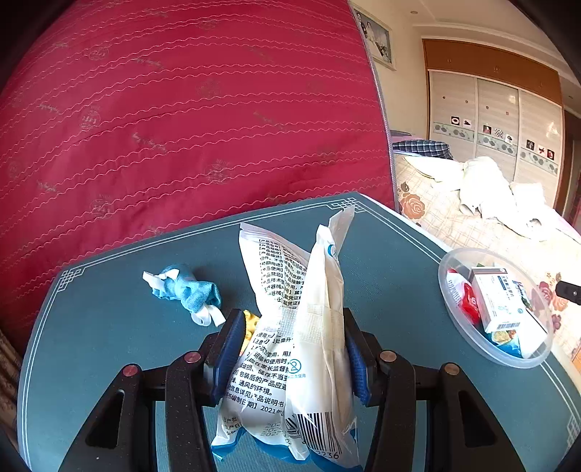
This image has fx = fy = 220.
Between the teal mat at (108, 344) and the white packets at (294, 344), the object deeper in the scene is the teal mat.
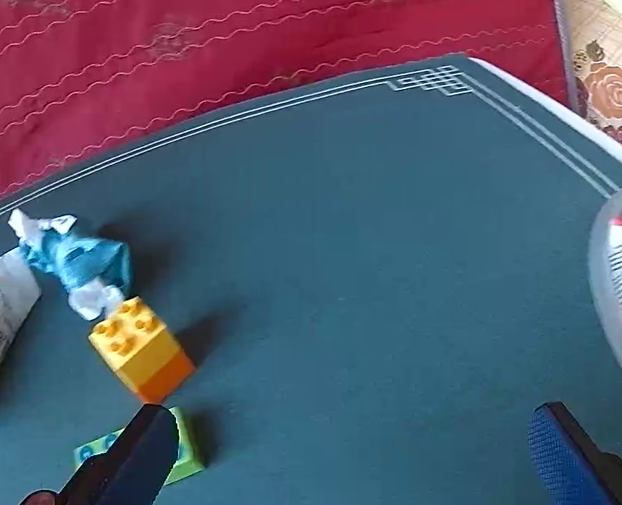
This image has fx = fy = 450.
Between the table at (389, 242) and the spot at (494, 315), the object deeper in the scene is the table at (389, 242).
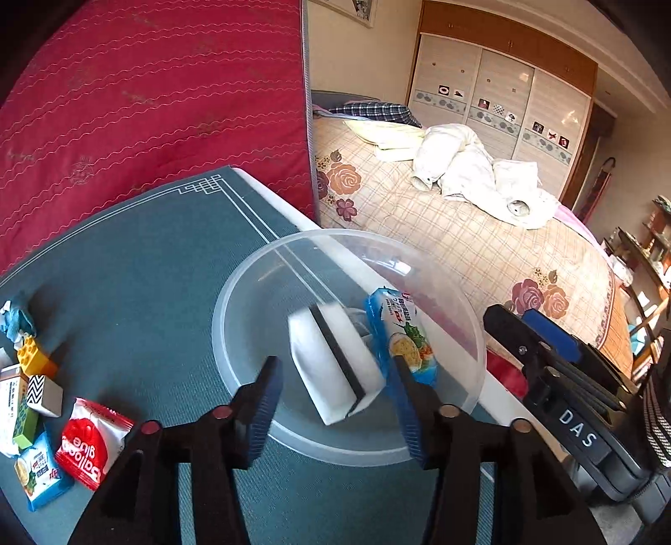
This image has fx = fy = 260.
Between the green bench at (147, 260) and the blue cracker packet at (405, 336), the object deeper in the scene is the green bench.
